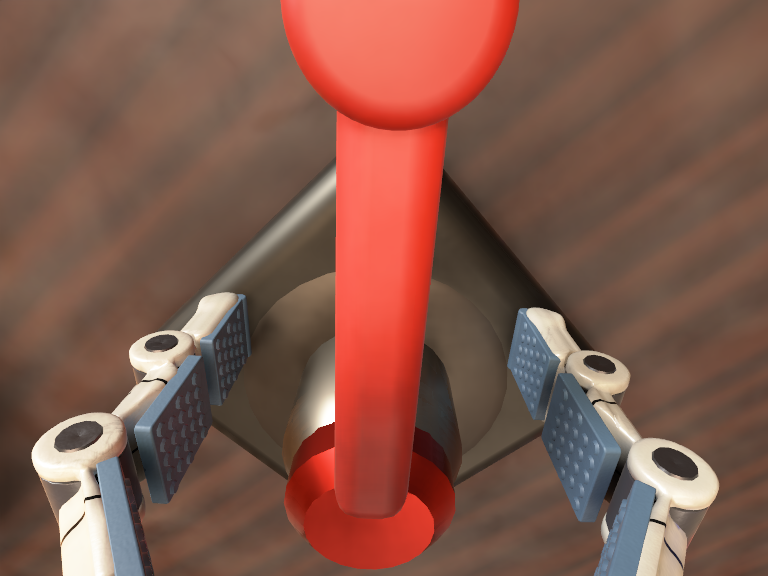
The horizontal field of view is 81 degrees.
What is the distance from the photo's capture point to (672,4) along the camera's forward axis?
4.77 inches

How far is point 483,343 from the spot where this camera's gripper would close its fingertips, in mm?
35

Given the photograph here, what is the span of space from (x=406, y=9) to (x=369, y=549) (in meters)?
0.116

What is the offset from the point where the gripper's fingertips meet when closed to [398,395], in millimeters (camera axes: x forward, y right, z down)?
(-55, 4, 2)

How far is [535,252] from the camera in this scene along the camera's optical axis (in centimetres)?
15.3

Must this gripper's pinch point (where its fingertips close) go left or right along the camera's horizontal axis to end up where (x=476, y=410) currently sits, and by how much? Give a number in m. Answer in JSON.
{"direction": "right", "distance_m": 0.034}

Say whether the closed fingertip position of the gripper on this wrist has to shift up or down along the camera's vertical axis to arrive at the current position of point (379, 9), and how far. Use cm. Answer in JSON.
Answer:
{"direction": "up", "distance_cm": 5.1}

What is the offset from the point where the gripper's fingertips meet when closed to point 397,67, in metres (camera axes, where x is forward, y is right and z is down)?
(-0.083, 0.003, -0.046)

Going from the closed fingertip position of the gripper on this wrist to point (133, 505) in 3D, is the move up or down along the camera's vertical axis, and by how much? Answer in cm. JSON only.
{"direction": "down", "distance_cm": 2.1}

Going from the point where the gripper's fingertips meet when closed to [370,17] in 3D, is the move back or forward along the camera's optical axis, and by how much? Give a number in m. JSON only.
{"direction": "back", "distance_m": 0.085}

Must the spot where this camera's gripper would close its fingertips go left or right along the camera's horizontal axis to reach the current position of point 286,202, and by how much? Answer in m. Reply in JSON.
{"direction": "left", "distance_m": 0.031}

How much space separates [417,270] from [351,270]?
1.1 cm

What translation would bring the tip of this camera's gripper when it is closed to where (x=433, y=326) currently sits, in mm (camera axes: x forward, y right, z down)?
(5, 17, -5)

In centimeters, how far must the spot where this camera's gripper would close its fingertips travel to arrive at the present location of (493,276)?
4.1

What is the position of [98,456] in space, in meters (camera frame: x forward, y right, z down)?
(0.080, -0.051, 0.030)

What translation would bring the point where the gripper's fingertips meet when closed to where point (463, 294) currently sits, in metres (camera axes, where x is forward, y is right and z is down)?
(0.002, 0.026, -0.016)

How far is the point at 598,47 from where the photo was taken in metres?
0.126

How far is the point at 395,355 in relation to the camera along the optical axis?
3.14 inches

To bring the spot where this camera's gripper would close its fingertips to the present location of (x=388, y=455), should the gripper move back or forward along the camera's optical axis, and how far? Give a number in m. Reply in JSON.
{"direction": "back", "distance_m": 0.048}
